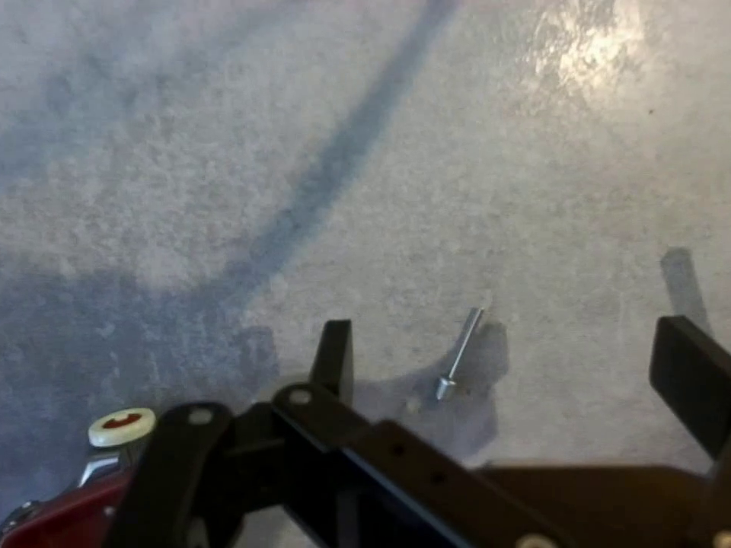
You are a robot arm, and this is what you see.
From the camera's point of view, which is nearer: the trolley located at 71,518 or the small thin metal pin located at 461,351?
Answer:
the trolley
whats closer to the camera point 231,252 or point 349,433
Answer:
point 349,433
Find the distance between point 86,264 and the camera. Use inches. Roughly is fine.
Answer:
8 inches
Determine the distance from the small thin metal pin located at 461,351 to the trolley located at 71,518. Use inches. Roughly is fine.
Answer:
5 inches
What's the distance from my viewpoint to point 24,428 in inches? Roughly is fine.
Answer:
8 inches
I need to know if point 72,413 is closer than 3 inches to the camera. Return a boolean.
Answer:
false
